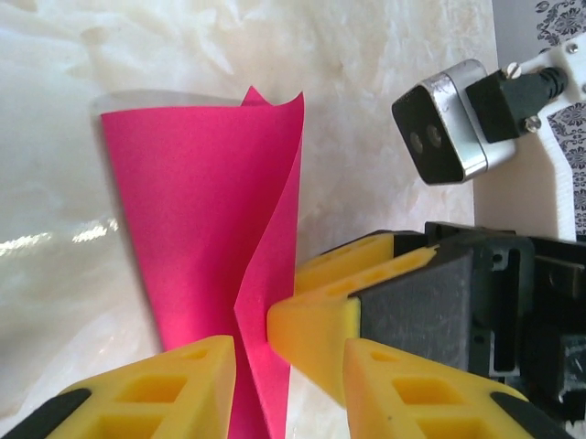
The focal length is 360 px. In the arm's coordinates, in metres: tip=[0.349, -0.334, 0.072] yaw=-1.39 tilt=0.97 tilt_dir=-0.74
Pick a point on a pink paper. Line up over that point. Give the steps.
Pink paper: pixel (206, 174)
Going straight down, the gripper lands at: (180, 324)
Gap right in the picture ≈ 0.008 m
Gap up in the picture ≈ 0.055 m
Picture right, in the arm's axes = (cos(yaw), sin(yaw)) = (cos(-1.39), sin(-1.39)) = (0.180, -0.984)
Picture up, in the arm's axes = (-sin(yaw), cos(yaw)) = (0.984, 0.180)
Move = gap right × picture right + gap up × picture up = 0.008 × (0.180, -0.984) + 0.055 × (0.984, 0.180) = (0.056, 0.002) m
Target = tip + move = (0.349, -0.334) + (0.056, 0.002) = (0.405, -0.332) m
Distance to move = √(0.056² + 0.002²) = 0.056 m
Lined up before moving (within 0.02 m)? 0.056 ≥ 0.02, so no
